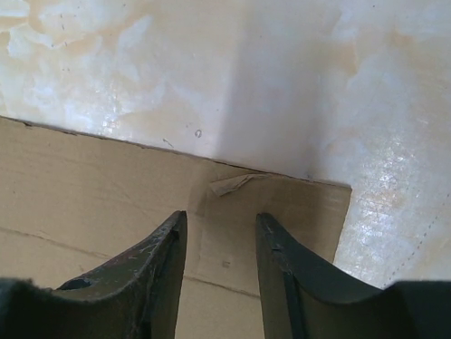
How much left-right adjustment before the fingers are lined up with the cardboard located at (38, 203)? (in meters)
left by 0.09 meters
